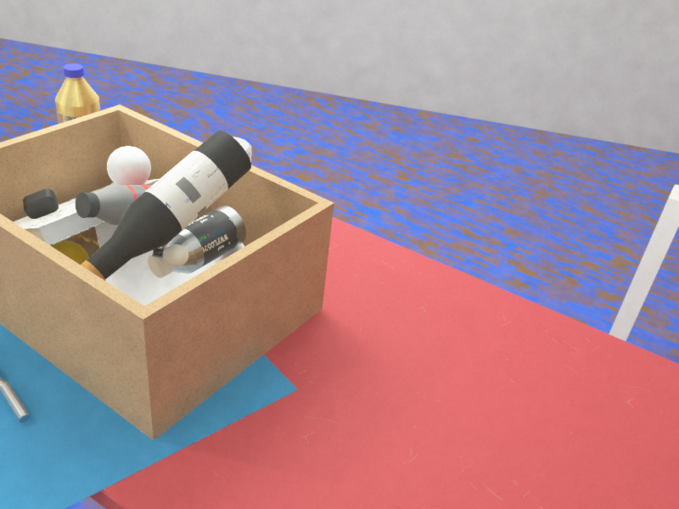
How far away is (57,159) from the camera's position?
36.91 inches

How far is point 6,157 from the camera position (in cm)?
87.2

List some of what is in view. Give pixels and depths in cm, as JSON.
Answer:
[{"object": "bottle", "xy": [204, 241], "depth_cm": 80.9}, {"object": "bulb", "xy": [172, 254], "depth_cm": 76.6}]

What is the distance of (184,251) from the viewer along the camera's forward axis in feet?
2.53

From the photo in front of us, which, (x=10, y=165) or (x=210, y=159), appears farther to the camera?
(x=10, y=165)

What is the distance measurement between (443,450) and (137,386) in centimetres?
33.9

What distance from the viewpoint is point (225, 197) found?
92.9 centimetres

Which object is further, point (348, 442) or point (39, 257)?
point (348, 442)

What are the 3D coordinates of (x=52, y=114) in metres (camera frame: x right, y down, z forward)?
(-1.479, -0.723, 3.457)

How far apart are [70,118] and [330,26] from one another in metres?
2.97

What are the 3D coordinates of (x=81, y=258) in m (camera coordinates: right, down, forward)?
(-0.341, 0.005, 0.885)

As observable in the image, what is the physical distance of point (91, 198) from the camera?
2.597ft

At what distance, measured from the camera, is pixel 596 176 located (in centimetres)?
350.5

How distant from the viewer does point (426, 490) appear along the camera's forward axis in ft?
2.30

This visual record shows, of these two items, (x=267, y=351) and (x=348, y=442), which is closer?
(x=348, y=442)

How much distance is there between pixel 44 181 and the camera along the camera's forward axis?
0.94 m

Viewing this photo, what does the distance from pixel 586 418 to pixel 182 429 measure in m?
0.47

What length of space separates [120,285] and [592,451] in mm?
603
